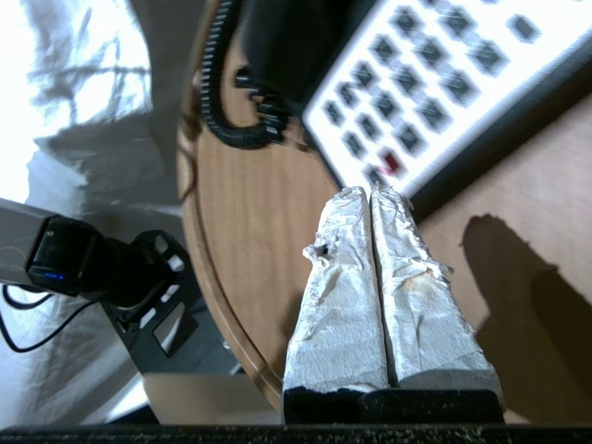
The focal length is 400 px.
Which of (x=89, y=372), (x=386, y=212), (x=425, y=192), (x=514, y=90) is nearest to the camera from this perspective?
(x=386, y=212)

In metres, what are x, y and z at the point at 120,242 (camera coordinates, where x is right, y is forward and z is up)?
(-0.241, 0.568, -0.029)

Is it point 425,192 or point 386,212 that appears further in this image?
point 425,192

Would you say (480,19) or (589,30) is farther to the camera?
(480,19)

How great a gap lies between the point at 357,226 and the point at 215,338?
0.484 metres

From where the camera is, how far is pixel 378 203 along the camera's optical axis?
10.6 centimetres

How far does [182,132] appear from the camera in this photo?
37.8 centimetres

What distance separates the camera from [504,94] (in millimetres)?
142

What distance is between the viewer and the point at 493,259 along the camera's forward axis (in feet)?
0.610

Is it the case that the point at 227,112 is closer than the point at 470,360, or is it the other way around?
the point at 470,360

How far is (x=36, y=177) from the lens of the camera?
614 millimetres

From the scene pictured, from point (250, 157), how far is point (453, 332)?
0.261 meters

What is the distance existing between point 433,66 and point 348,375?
0.140 meters

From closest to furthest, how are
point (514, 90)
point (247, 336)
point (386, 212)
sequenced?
point (386, 212)
point (514, 90)
point (247, 336)

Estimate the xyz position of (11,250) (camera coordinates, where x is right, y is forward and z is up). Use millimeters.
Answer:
(-303, 447, -31)

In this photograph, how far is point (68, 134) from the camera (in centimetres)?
51.8

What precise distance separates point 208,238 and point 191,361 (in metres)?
0.247

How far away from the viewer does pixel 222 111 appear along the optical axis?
0.334 metres

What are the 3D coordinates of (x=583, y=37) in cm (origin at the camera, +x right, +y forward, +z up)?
(9.6, 12.3, 6.2)

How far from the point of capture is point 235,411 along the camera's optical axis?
308mm

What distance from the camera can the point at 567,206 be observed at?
0.533 ft

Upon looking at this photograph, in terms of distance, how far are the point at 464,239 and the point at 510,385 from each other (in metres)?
0.073

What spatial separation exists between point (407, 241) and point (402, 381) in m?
0.036
